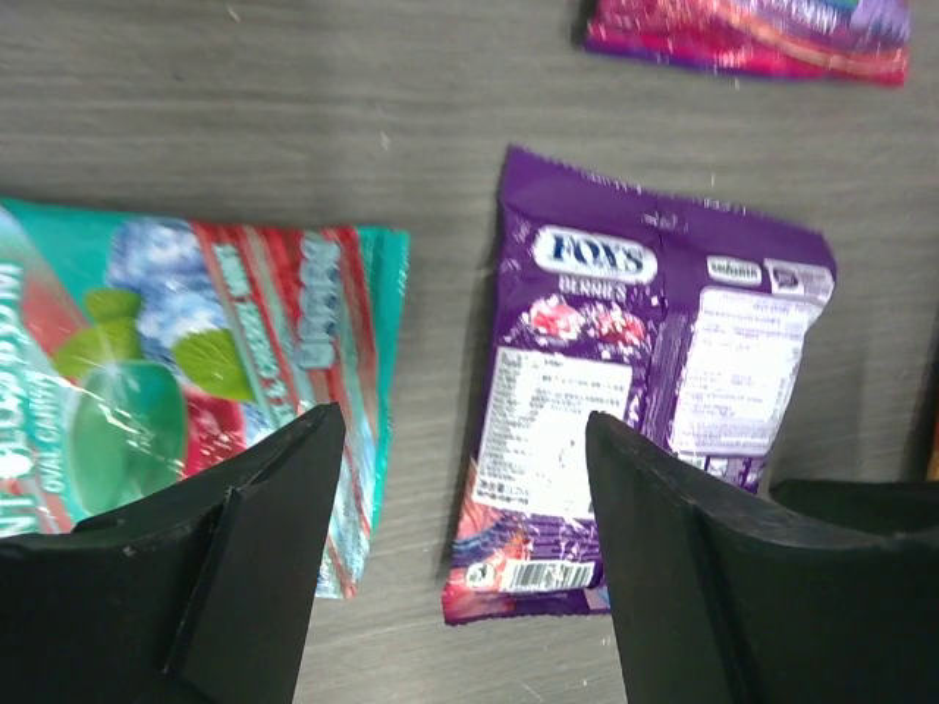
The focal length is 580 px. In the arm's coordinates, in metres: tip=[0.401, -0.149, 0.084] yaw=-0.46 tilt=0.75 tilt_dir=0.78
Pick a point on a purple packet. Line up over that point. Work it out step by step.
Purple packet: at (646, 382)
Where the gripper would land: (412, 370)
Offset right in the picture ~ 0.080 m
Offset up in the picture ~ -0.004 m
Picture right, in the arm's axes = (cos(yaw), sin(yaw)) = (cos(-0.46), sin(-0.46)) = (0.896, -0.444)
Picture up, in the arm's axes = (-sin(yaw), cos(yaw)) = (0.444, 0.896)
Move = offset right * picture right + offset up * picture up = 0.080 * (0.896, -0.444) + (-0.004) * (0.444, 0.896) = (0.070, -0.039) m
Goal = tip + move = (0.401, -0.149) + (0.070, -0.039) = (0.471, -0.188) m
Length of the move = sqrt(0.070**2 + (-0.039)**2) = 0.080 m
Lined up before moving (within 0.02 m)? 0.080 >= 0.02, so no
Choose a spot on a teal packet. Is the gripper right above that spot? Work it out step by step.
Teal packet: at (176, 382)
Where the gripper would land: (412, 370)
Offset right in the picture ~ -0.075 m
Offset up in the picture ~ 0.004 m
Picture right, in the arm's axes = (cos(yaw), sin(yaw)) = (cos(-0.46), sin(-0.46)) = (0.896, -0.444)
Picture up, in the arm's axes = (-sin(yaw), cos(yaw)) = (0.444, 0.896)
Move = offset right * picture right + offset up * picture up = -0.075 * (0.896, -0.444) + 0.004 * (0.444, 0.896) = (-0.065, 0.037) m
Goal = tip + move = (0.401, -0.149) + (-0.065, 0.037) = (0.336, -0.112) m
Length of the move = sqrt((-0.065)**2 + 0.037**2) = 0.075 m
Lined up (within 0.02 m)? 0.075 >= 0.02, so no
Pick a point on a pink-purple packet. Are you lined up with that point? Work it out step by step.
Pink-purple packet: at (748, 37)
Where the gripper would land: (412, 370)
Offset right in the picture ~ 0.113 m
Offset up in the picture ~ 0.116 m
Picture right, in the arm's axes = (cos(yaw), sin(yaw)) = (cos(-0.46), sin(-0.46)) = (0.896, -0.444)
Picture up, in the arm's axes = (-sin(yaw), cos(yaw)) = (0.444, 0.896)
Move = offset right * picture right + offset up * picture up = 0.113 * (0.896, -0.444) + 0.116 * (0.444, 0.896) = (0.153, 0.054) m
Goal = tip + move = (0.401, -0.149) + (0.153, 0.054) = (0.554, -0.095) m
Length of the move = sqrt(0.153**2 + 0.054**2) = 0.162 m
Lined up (within 0.02 m)? 0.162 >= 0.02, so no
